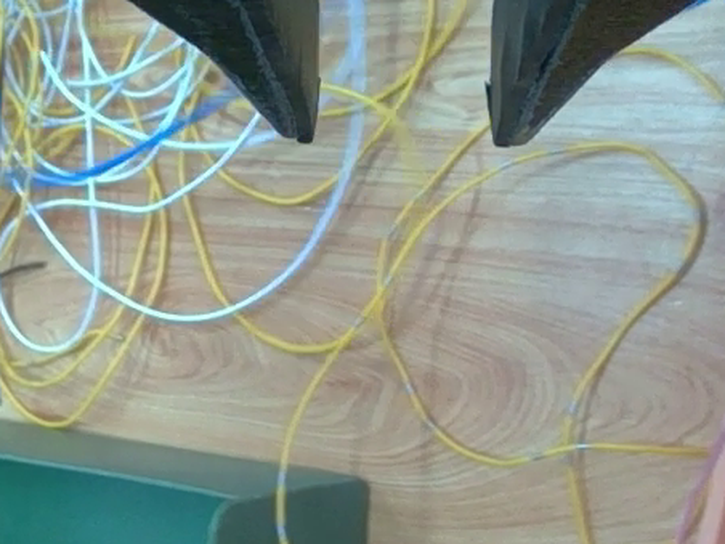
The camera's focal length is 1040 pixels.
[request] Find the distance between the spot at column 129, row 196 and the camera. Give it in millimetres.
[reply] 373 mm
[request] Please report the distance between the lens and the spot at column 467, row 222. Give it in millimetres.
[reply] 298 mm
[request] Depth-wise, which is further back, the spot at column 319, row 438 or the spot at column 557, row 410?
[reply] the spot at column 319, row 438
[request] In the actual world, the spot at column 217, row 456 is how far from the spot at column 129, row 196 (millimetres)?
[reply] 99 mm
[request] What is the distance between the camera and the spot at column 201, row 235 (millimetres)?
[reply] 355 mm
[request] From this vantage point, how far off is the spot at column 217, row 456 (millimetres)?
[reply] 340 mm
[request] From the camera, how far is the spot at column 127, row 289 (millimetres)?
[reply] 369 mm
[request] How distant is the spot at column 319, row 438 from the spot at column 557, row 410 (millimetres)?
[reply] 80 mm
